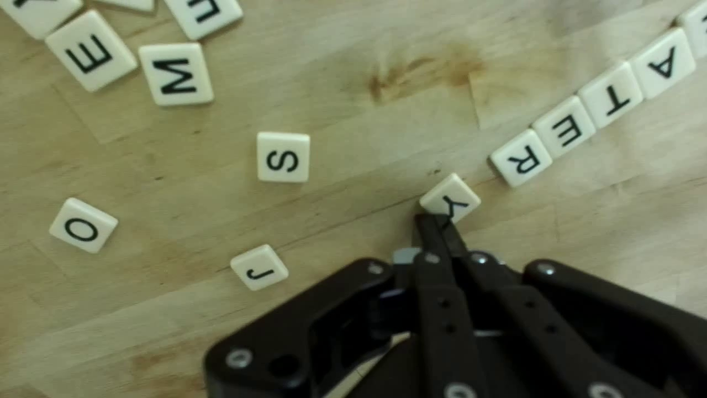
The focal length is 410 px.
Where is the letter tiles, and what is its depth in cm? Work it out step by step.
Position in the image: (283, 157)
Opposite edges: (256, 156), (309, 158)
Apparent size = √((309 - 256)² + (158 - 156)²) = 53 px
Actual size ≈ 1.9 cm
Distance from the camera = focal length × actual size / apparent size = 410 × 1.9 / 53 = 14.7 cm
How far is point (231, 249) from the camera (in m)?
0.17
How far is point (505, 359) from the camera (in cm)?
8.8
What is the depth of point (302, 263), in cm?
18.2
